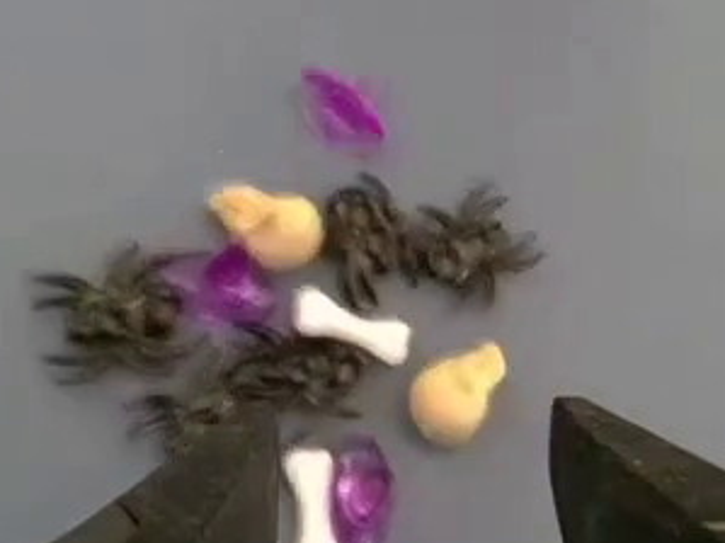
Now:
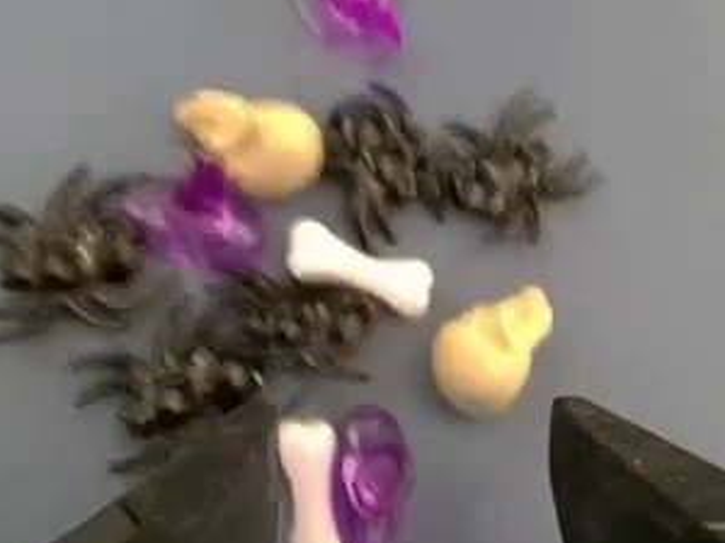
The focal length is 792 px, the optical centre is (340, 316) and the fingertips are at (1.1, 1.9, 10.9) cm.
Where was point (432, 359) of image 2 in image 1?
[410, 401]
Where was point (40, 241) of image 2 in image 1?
[96, 304]
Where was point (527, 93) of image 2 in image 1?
[487, 185]
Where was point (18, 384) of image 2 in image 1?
[80, 421]
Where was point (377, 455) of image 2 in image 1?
[368, 477]
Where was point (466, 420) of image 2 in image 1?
[438, 450]
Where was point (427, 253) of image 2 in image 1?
[405, 313]
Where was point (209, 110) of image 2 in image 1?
[234, 200]
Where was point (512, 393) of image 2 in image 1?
[473, 429]
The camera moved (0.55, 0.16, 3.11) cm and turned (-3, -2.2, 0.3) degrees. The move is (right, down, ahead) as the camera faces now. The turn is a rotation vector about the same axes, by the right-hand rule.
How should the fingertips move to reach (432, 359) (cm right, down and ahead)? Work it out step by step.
In image 1: (410, 401)
Lens distortion: small, but the parallax is too slight for a reliable depth
Depth: about 13.2 cm
Right of the camera = (x - centre x) * depth / focal length = (432 - 340) * 13.2 / 792 = 1.5 cm
Down from the camera = (y - centre y) * depth / focal length = (359 - 316) * 13.2 / 792 = 0.7 cm
From the fingertips = (right, down, depth) - fingertips = (1.5, 0.7, 13.2) - (1.1, 1.9, 10.9) = (0.4, -1.2, 2.3) cm
Between the fingers? no
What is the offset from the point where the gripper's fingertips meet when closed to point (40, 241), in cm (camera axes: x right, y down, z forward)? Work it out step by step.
In image 1: (96, 304)
Lens distortion: small
With the camera's turn undone = (96, 304) rotated by (3, 2.2, -0.3) degrees = (128, 264)
Disparity in x = 128 - 40 = 88 px
Pixels from centre = 128 - 340 = -212 px
Depth = (focal length * move right - pixels from centre * move ahead) / disparity = (792 * 0.55 - (-212) * 3.11) / 88 = (435.6 - (-659.32)) / 88 = 1094.92 / 88 = 12.4 cm
Right of the camera = (x - centre x) * depth / focal length = (40 - 340) * 12.4 / 792 = -4.7 cm
Down from the camera = (y - centre y) * depth / focal length = (241 - 316) * 12.4 / 792 = -1.2 cm
From the fingertips = (right, down, depth) - fingertips = (-4.7, -1.2, 12.4) - (1.1, 1.9, 10.9) = (-5.8, -3.1, 1.5) cm
Between the fingers? no
